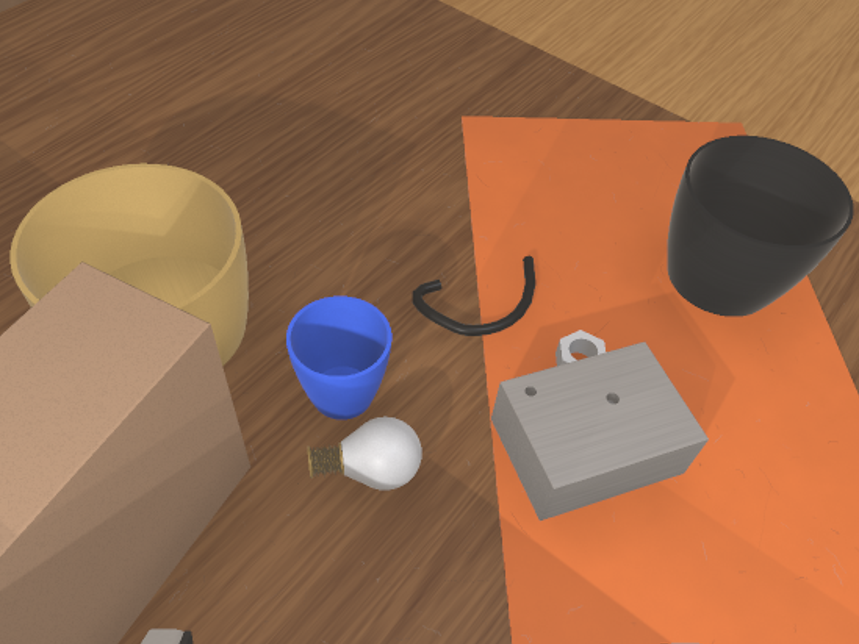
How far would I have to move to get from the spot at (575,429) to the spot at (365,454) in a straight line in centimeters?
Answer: Approximately 10.4 cm
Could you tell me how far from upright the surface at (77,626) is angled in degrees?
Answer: Approximately 0°
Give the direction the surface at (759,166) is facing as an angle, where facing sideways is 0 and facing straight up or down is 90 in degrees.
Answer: Approximately 5°
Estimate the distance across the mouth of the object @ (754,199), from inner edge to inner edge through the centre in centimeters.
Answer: Approximately 8.9 cm
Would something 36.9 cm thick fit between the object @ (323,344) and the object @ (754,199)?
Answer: No
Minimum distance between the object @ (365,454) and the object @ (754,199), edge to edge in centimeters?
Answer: Approximately 19.5 cm
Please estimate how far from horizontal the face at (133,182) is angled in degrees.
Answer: Approximately 89°
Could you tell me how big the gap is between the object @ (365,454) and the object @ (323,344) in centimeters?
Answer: Approximately 1.2 cm
